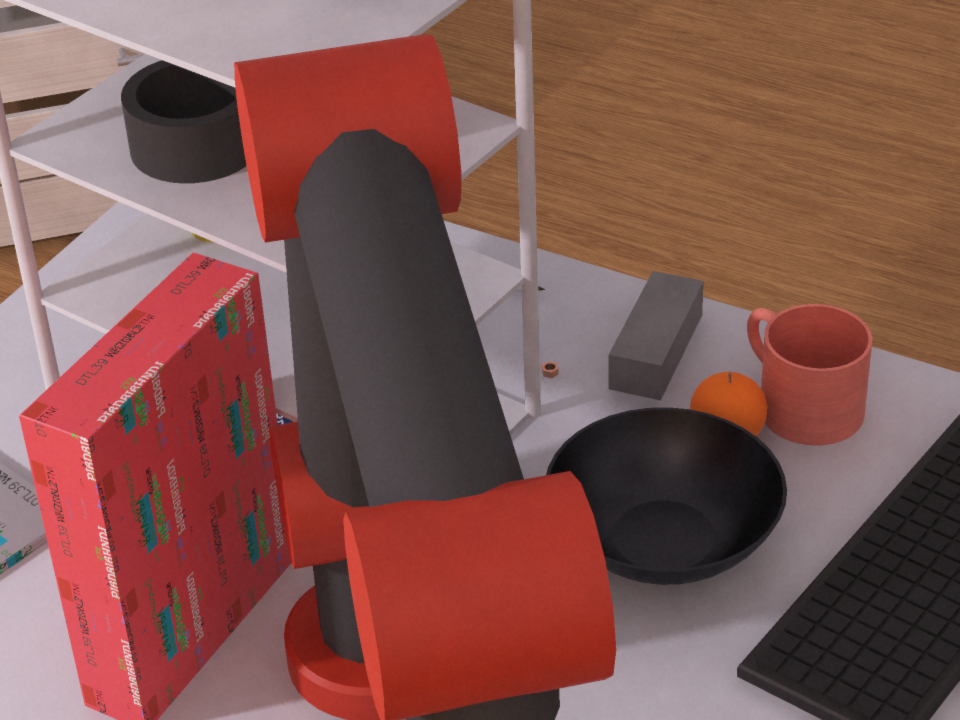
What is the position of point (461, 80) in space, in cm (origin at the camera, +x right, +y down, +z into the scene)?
(-2.9, -43.7, 336.0)

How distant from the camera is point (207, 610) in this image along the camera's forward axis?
5.046 feet

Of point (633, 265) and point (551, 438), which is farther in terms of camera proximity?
point (633, 265)

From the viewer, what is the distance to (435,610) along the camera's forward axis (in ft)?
3.045

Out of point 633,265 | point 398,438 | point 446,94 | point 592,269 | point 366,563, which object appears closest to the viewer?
point 366,563

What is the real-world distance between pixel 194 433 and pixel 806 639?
46.0 centimetres

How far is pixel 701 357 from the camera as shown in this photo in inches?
71.23

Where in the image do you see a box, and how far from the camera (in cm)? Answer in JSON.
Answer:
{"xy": [161, 486], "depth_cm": 143.2}

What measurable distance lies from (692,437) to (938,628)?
9.87 inches

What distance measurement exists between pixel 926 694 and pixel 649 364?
384 mm

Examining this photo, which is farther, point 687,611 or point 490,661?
point 687,611

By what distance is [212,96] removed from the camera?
5.218 ft

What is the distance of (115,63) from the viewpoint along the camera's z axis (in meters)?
2.892

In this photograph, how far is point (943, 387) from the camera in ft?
5.800

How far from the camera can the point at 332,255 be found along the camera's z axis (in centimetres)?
106.8

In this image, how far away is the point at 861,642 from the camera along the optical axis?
1.529 meters

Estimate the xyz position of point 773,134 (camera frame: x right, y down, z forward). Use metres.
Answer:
(0.439, -0.337, 3.211)

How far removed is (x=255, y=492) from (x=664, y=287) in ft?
1.470
